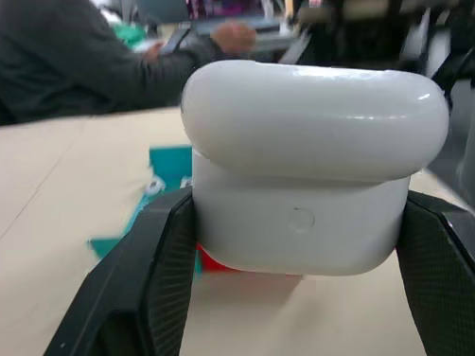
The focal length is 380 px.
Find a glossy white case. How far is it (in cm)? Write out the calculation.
Location: (313, 170)
Opposite edges: (193, 162), (410, 178)
Size in pixels = √((410 - 193)² + (178 - 162)²) = 218 px
True size ≈ 4.8 cm
Distance = focal length × true size / size in pixels = 380 × 4.8 / 218 = 8.4 cm
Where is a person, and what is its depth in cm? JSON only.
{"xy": [62, 37], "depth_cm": 83.0}
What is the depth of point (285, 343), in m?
0.229
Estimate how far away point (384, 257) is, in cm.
9.0
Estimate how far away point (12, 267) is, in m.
0.316
